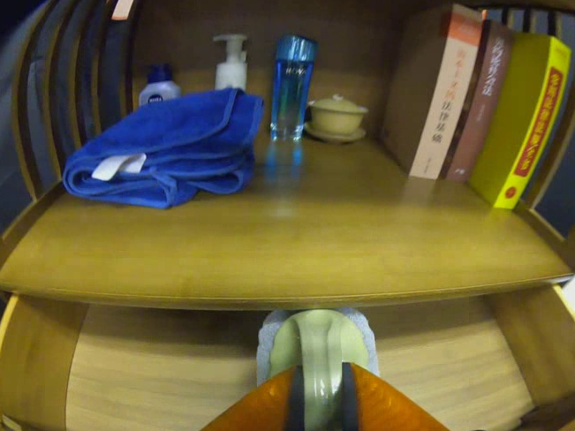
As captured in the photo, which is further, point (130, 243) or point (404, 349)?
point (404, 349)

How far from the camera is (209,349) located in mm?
248

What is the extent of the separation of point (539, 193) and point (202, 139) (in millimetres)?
384

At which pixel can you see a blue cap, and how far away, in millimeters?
[158,74], 370 millimeters

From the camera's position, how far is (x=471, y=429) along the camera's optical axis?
6.23 inches

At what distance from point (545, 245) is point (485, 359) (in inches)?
6.67

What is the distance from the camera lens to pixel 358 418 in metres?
0.076

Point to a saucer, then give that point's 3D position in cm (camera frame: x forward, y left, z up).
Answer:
(336,138), at (41.0, -6.9, 13.3)

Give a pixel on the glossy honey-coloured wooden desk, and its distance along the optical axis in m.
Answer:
[296, 244], 0.208 m

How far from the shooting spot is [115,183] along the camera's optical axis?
237mm

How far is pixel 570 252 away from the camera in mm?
197

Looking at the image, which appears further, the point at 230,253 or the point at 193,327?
the point at 193,327

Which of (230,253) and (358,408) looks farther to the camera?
(230,253)

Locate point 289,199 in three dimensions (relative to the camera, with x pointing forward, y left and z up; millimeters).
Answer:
(267, -1, 17)

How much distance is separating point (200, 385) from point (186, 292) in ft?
0.438

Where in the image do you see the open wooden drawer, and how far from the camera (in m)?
(146, 376), 0.213 m

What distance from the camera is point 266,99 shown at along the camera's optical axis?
1.479ft

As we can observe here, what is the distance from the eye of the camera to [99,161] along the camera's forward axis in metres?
0.228

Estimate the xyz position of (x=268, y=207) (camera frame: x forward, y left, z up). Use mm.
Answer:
(253, 16, 9)

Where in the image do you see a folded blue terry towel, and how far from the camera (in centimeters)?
(162,151), 23.9 centimeters

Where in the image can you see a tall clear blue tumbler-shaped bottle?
(290, 86)

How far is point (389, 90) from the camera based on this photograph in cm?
43.4

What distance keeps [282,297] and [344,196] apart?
15.1 centimetres
